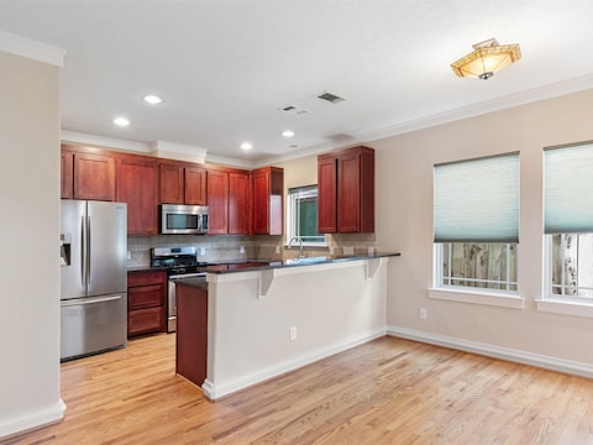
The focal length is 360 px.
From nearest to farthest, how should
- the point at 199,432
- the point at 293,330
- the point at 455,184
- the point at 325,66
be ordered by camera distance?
the point at 199,432 < the point at 325,66 < the point at 293,330 < the point at 455,184

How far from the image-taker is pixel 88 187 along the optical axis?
175 inches

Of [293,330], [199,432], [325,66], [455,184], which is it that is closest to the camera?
[199,432]

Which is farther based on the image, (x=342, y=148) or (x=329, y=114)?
(x=342, y=148)

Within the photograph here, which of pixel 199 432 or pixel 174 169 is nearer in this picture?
pixel 199 432

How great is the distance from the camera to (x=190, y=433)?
7.83ft

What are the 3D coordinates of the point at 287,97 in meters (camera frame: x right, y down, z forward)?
(-0.10, -1.25, 3.62)

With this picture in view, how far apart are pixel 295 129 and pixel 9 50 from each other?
3.04 meters

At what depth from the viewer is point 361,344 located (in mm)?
4303

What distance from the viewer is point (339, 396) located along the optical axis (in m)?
2.97

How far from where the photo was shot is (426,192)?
4448mm

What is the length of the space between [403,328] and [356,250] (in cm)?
120

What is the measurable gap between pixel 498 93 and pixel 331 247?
2.93m

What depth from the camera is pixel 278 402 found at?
284cm

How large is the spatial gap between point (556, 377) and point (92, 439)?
380cm

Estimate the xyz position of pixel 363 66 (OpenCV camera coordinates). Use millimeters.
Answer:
(542, -1266, 2969)

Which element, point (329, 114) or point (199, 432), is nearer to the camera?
point (199, 432)

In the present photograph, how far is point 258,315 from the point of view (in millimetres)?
3231

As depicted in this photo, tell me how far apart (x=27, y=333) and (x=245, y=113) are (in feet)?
9.43

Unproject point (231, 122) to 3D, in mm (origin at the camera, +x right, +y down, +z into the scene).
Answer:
(-796, -1217, 4428)

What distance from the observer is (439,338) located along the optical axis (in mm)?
4295

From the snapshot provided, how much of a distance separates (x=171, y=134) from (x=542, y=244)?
177 inches

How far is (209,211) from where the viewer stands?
5.79 m
